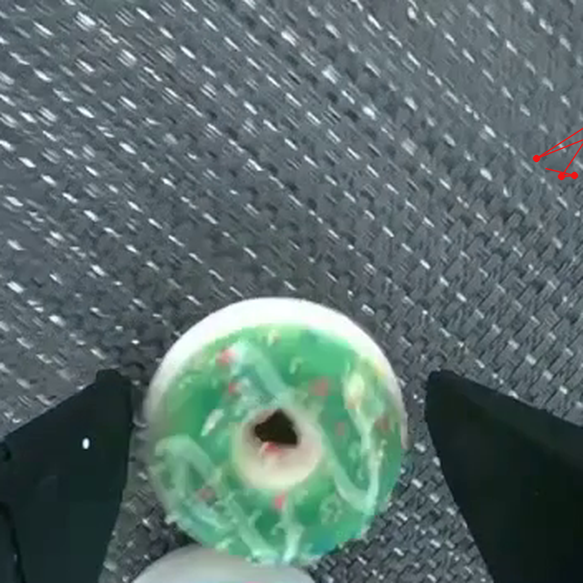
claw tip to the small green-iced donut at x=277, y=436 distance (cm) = 1.6
